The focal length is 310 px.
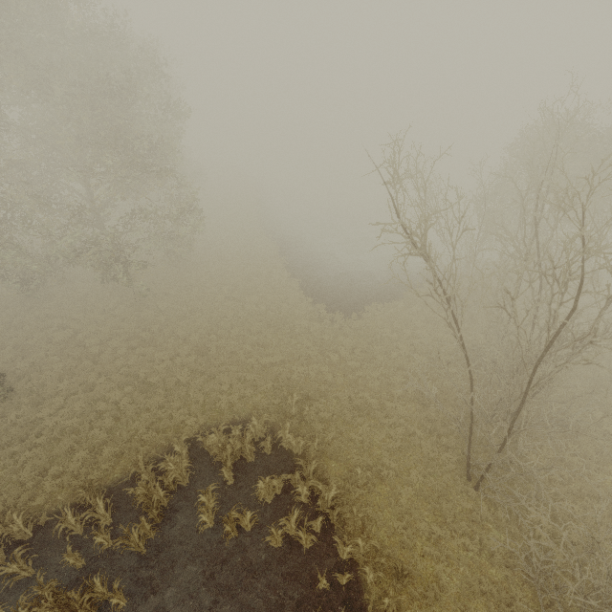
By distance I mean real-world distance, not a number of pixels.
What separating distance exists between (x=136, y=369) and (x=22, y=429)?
198 inches

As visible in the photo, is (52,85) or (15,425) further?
(52,85)

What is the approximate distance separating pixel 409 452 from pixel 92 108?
76.1 ft

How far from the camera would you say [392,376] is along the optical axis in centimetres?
1652

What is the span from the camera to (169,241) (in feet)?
78.2

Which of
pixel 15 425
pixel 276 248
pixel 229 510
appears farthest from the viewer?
pixel 276 248

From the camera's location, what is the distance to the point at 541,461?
42.3 feet

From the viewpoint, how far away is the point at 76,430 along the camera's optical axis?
14.3 meters

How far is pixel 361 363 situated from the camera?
1741 cm

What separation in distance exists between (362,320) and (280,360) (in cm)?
654

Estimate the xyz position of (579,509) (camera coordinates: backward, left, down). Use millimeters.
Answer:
(-10977, -9793, 7289)

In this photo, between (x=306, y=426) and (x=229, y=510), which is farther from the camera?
(x=306, y=426)

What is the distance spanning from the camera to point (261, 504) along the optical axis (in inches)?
462

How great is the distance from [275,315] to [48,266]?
618 inches

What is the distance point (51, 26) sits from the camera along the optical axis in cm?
1602

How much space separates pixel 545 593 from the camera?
8656 millimetres

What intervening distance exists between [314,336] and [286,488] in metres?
8.79

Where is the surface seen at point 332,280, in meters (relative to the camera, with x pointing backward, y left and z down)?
(-25.31, -2.18, -2.10)

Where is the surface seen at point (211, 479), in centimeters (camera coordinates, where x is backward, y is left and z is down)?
(-1251, 385, 709)

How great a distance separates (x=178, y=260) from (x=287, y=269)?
9050 millimetres

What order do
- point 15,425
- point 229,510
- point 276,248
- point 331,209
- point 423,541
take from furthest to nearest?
point 331,209 > point 276,248 > point 15,425 > point 229,510 > point 423,541

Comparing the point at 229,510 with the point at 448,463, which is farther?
the point at 448,463
